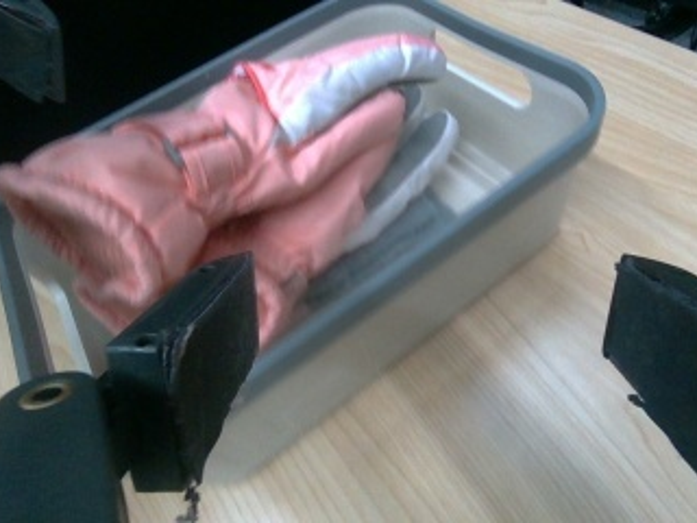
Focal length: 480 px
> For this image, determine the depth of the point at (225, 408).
0.080 m
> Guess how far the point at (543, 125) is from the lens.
0.247 m
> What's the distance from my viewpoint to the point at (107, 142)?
0.160 m
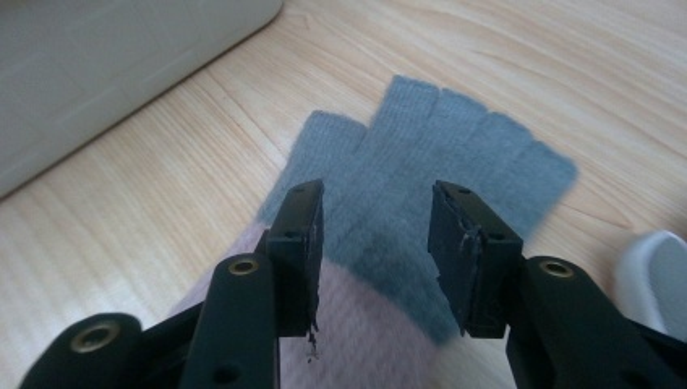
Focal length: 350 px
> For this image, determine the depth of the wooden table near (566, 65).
0.188 m
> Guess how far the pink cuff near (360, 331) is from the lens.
0.096 m
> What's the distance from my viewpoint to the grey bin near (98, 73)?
0.153 m
